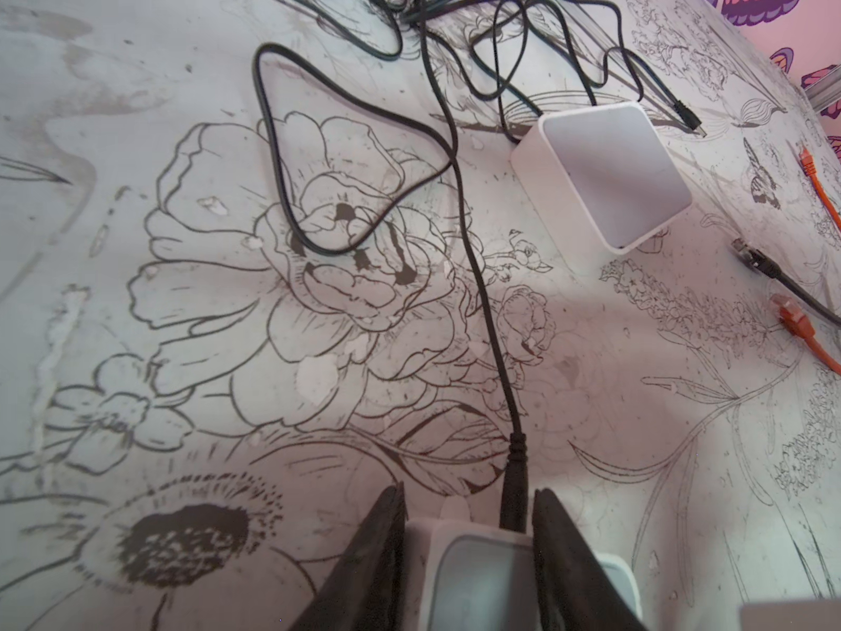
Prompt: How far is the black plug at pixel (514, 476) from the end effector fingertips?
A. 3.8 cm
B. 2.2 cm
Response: B

